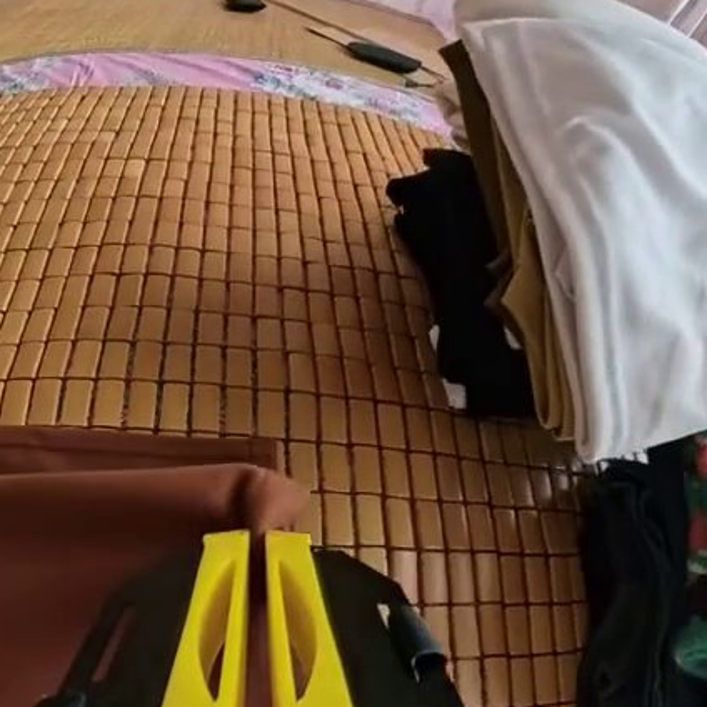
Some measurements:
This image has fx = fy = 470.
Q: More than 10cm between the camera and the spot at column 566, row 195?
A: Yes
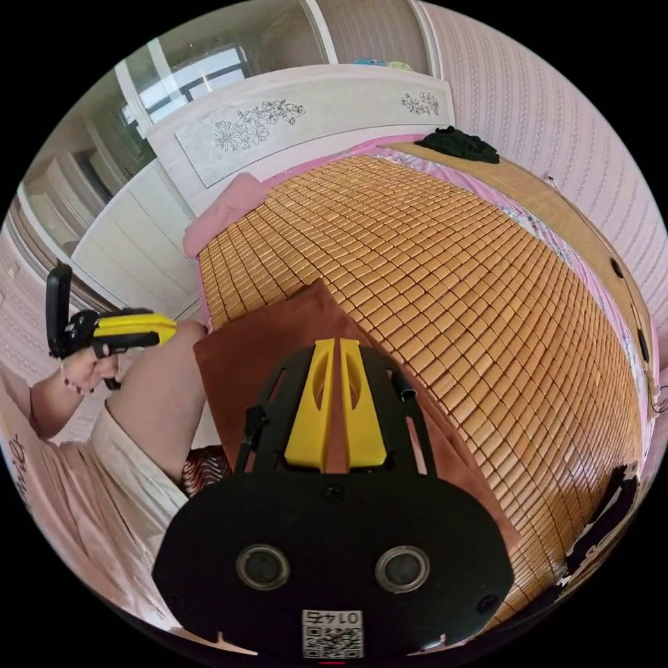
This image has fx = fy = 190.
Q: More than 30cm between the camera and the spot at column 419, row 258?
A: Yes
